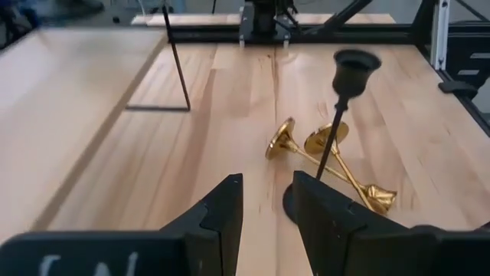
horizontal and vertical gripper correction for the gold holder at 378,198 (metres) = right 0.146, then down 0.109
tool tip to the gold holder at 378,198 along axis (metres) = 0.156
